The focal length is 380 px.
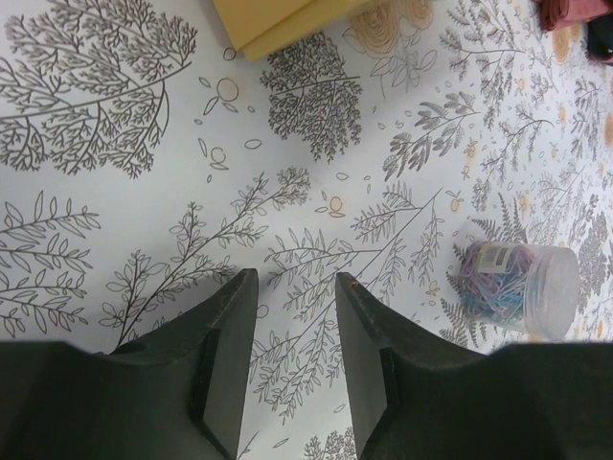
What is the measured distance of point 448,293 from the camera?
251 mm

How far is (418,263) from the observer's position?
8.96 inches

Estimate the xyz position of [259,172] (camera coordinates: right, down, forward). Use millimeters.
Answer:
(-17, -25, 156)

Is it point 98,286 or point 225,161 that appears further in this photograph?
point 225,161

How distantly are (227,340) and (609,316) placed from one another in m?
0.612

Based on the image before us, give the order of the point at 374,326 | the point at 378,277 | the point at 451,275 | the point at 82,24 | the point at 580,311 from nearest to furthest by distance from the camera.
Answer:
the point at 374,326, the point at 82,24, the point at 378,277, the point at 451,275, the point at 580,311

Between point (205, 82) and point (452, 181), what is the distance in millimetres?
173

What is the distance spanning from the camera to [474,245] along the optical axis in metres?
0.264

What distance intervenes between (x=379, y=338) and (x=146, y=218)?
9.0cm

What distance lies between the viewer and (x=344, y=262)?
189 millimetres

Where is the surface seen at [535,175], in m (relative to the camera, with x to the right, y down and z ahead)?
(0.208, -0.051, 0.326)

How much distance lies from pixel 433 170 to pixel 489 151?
74 mm

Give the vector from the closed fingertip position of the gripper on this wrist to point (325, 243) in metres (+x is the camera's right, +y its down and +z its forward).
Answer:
(0.014, -0.013, 0.031)

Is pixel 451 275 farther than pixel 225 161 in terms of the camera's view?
Yes

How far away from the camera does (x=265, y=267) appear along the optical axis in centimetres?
16.1

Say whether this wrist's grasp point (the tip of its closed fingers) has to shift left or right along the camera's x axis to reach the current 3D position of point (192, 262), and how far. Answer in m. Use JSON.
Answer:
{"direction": "left", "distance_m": 0.038}

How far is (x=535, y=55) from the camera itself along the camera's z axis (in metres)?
0.313

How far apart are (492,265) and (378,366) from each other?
0.206 m

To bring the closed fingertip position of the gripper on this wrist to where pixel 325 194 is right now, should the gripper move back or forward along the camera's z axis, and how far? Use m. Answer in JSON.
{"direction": "forward", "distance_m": 0.029}

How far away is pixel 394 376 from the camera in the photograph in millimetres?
62

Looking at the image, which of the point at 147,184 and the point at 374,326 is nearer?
the point at 374,326

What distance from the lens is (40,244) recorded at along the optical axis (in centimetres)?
11.1

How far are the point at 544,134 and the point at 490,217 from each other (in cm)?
11.9

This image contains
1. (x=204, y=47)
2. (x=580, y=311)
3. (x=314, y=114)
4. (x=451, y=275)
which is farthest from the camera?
(x=580, y=311)

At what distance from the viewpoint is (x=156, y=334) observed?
8.3cm

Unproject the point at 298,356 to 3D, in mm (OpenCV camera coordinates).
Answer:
(0, 57, 175)

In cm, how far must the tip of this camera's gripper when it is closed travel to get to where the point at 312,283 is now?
3.0
